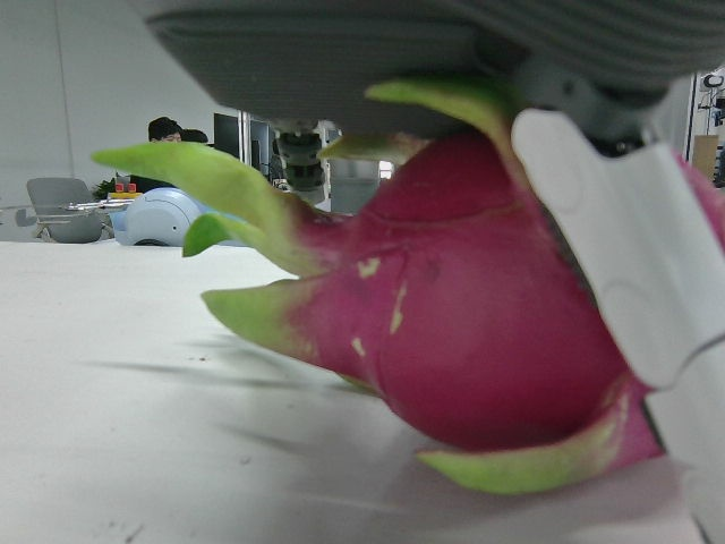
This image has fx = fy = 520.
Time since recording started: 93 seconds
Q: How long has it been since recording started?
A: It has been 93 seconds since recording started.
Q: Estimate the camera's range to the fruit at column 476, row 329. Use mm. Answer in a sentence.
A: The range from the camera to the fruit at column 476, row 329 is 106 mm.
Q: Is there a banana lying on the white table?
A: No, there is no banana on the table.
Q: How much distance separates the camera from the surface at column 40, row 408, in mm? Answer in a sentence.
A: The camera sees the surface at column 40, row 408 at a depth of 192 mm.
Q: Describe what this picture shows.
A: A pink dragon fruit with green-tipped scales is at a robot gripper above a white table, with a grey chair and a dark-haired person in the room behind.
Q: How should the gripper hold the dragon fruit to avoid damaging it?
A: Gently, around its rounded middle
